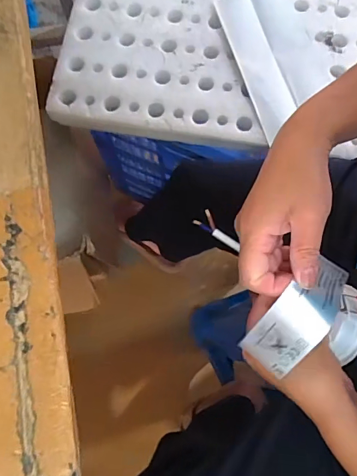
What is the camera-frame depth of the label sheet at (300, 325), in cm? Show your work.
Opposite edges: (344, 269), (261, 364)
Actual size across the view ~ 9.3 cm
Apparent size = sqrt((344 - 261)**2 + (364 - 269)**2) = 126 px
Focal length ~ 410 px
Distance from the camera = focal length * actual size / apparent size = 410 * 9.3 / 126 = 30.3 cm
